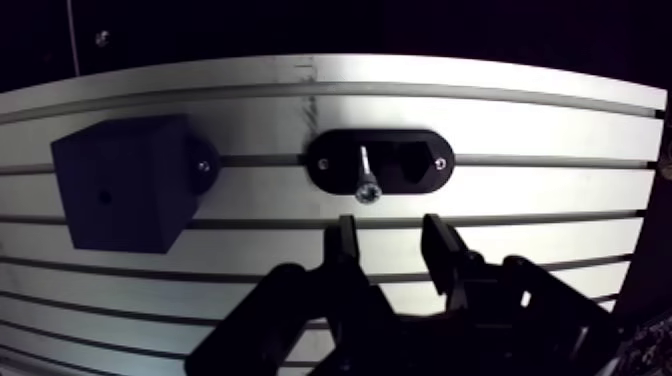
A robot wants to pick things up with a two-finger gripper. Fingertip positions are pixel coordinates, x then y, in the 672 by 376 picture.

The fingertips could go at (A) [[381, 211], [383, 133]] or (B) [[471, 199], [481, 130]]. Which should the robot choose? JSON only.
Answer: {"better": "A", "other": "misses"}

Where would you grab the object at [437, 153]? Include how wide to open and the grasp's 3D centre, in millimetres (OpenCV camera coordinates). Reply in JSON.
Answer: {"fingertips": [[377, 119], [384, 218]], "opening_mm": 68, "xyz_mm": [39, -14, 247]}

